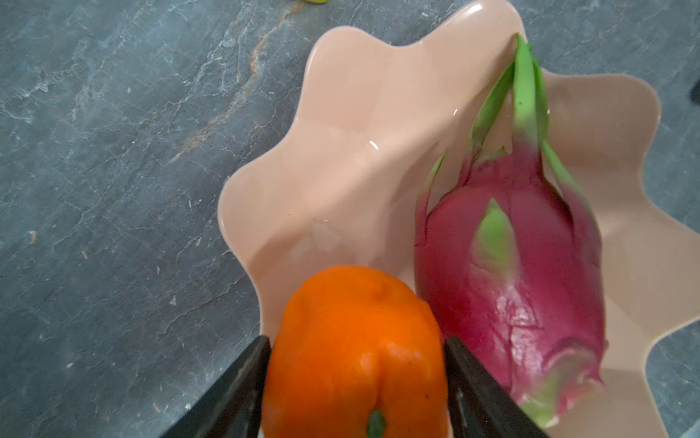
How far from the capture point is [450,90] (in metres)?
0.169

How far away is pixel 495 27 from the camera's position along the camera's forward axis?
0.146 metres

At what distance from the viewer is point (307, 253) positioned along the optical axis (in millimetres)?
153

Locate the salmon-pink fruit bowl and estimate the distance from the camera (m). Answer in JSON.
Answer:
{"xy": [341, 94], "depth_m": 0.147}

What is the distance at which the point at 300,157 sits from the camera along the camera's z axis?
0.145 meters

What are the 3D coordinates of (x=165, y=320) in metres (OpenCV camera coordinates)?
(-0.134, 0.072, 0.175)

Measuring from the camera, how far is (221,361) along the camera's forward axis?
0.568 feet

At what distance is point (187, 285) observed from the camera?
0.178 m

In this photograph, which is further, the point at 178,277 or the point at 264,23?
the point at 264,23

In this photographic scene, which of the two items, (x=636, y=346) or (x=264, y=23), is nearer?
(x=636, y=346)

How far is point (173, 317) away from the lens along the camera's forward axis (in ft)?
0.576

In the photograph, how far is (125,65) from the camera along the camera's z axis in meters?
0.196

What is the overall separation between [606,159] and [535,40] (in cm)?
12.7

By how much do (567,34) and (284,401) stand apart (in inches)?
12.79

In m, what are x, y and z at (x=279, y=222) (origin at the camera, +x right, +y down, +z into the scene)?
(-0.041, 0.005, 0.138)

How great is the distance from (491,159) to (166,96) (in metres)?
0.243

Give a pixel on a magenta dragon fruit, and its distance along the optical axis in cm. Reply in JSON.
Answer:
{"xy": [511, 265], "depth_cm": 10.2}

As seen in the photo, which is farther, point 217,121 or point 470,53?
point 217,121

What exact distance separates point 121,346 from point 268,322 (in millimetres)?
131
